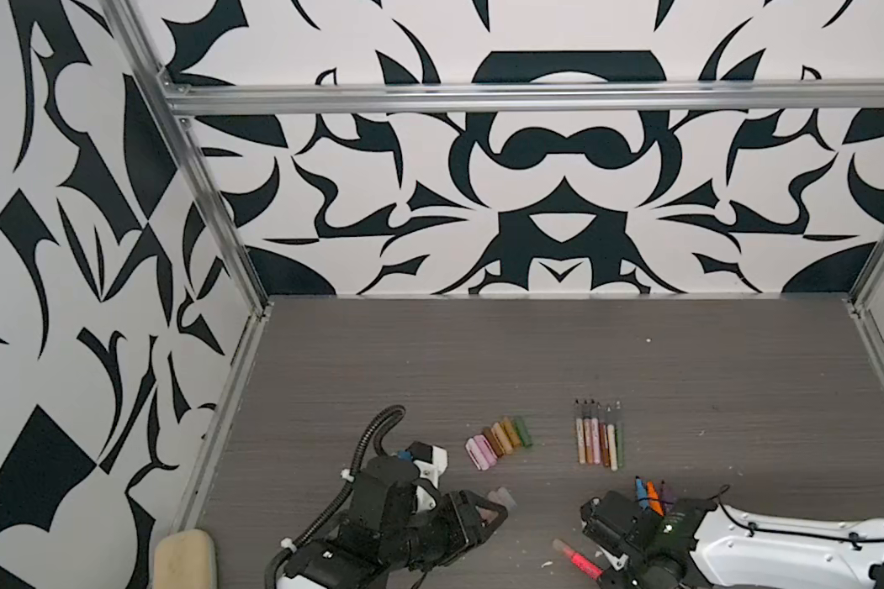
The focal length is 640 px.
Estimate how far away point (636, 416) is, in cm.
106.7
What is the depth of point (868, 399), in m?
1.124
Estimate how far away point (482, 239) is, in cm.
117.3
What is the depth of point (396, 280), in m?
1.243
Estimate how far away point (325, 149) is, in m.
1.031
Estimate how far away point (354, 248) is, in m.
1.185
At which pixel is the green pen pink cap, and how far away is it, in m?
(621, 438), 1.024 m
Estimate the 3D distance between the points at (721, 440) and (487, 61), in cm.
68.6
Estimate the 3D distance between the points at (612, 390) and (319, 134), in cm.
63.4
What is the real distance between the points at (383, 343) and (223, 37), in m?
0.545
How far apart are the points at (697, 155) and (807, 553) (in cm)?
72.4
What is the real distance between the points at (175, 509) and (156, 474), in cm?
8.0
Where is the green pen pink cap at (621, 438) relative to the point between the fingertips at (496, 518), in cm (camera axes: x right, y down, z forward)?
18.8, -7.9, 20.2
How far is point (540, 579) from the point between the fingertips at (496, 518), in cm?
13.5
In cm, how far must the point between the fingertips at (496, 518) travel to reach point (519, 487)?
15.2
